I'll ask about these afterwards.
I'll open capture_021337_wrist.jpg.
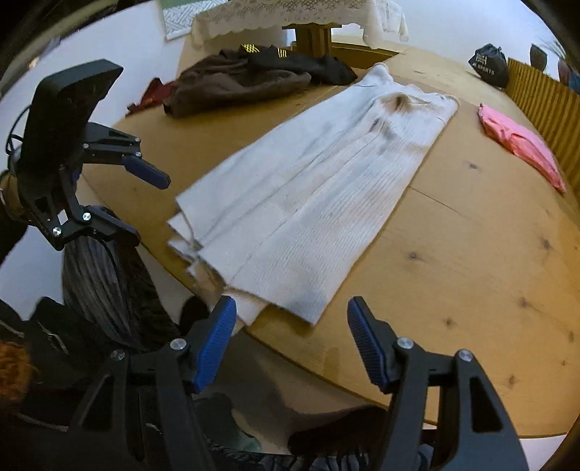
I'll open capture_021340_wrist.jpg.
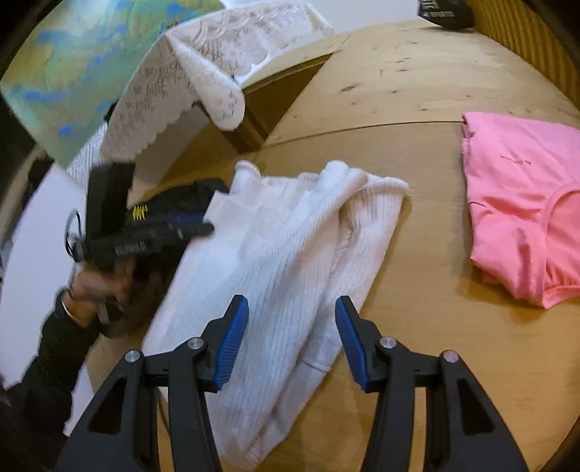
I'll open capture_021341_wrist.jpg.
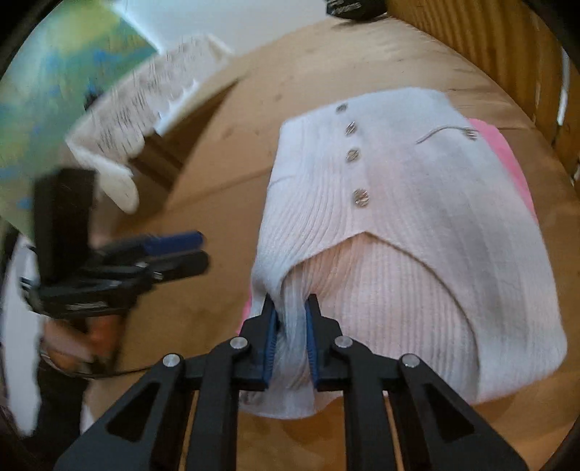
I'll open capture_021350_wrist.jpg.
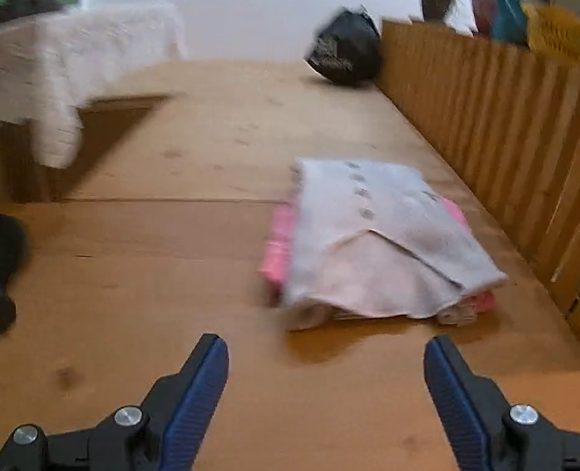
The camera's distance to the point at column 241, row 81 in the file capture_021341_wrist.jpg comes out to 73 centimetres.
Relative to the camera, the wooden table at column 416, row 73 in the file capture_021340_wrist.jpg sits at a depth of 33 centimetres.
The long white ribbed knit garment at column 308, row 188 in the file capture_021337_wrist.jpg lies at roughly 19 centimetres from the camera.
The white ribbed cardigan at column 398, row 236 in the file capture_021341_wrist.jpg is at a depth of 13 centimetres.
